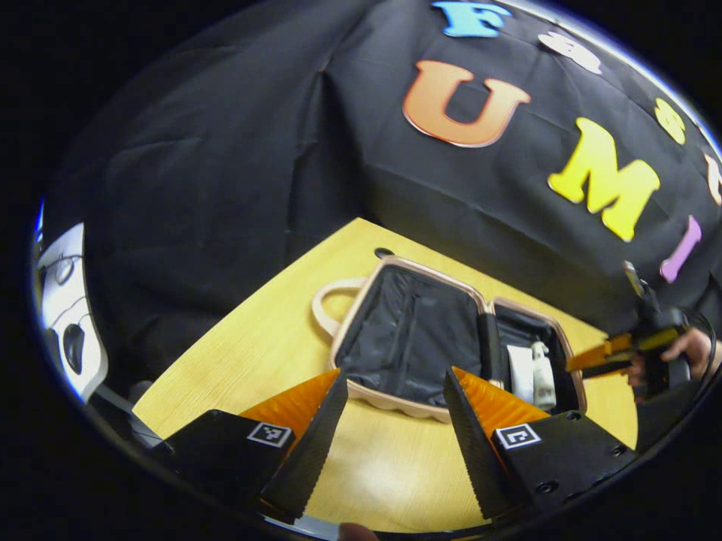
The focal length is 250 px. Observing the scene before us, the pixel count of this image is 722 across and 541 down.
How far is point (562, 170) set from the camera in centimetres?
36.6

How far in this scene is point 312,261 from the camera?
43.6cm

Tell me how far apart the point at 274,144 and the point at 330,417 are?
0.630 metres

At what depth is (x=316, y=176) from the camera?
2.047 ft

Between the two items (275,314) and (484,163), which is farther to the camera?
(484,163)

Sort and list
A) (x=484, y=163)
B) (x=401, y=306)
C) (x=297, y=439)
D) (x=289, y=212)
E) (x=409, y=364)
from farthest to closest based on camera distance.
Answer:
(x=289, y=212) > (x=484, y=163) > (x=401, y=306) > (x=409, y=364) > (x=297, y=439)

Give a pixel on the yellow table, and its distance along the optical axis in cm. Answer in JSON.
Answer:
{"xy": [262, 353], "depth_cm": 26.3}

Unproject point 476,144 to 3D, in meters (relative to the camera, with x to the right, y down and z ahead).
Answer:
(0.254, -0.342, 0.438)

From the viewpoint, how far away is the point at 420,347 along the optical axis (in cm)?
30.1

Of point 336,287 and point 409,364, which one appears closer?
point 409,364

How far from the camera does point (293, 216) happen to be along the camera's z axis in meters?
0.698

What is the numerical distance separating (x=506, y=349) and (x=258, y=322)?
42.5cm

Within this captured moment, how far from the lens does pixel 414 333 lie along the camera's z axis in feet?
1.045

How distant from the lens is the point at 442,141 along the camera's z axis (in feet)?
1.534

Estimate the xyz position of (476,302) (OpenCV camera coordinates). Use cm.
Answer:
(21.1, 6.8, 39.8)

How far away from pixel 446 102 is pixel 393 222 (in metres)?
0.396

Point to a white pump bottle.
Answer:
(543,373)

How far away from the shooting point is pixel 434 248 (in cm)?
62.3

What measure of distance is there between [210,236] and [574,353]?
1012 mm

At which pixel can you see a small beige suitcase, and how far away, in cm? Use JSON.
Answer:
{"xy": [374, 402], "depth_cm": 22.9}
